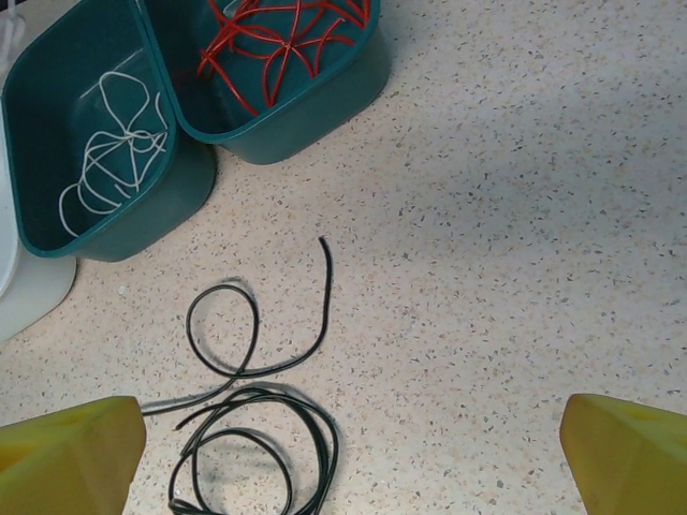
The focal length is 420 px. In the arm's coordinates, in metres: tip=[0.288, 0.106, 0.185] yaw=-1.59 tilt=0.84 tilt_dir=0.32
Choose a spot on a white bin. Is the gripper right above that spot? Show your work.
White bin: at (34, 283)
Going straight down, the gripper lands at: (453, 405)
Error right in the image ~ -0.329 m
Error up in the image ~ 0.098 m
Image right, in the arm's axes = (cos(yaw), sin(yaw)) = (cos(-1.59), sin(-1.59)) = (-0.019, -1.000)
Image up, in the arm's axes = (-sin(yaw), cos(yaw)) = (1.000, -0.019)
Move = error right * image right + error up * image up = -0.329 * (-0.019, -1.000) + 0.098 * (1.000, -0.019) = (0.104, 0.327) m
Target = tip + move = (0.288, 0.106) + (0.104, 0.327) = (0.392, 0.433) m
Length of the move = sqrt(0.104**2 + 0.327**2) = 0.343 m
Lined up (within 0.02 m)? 0.343 >= 0.02, so no
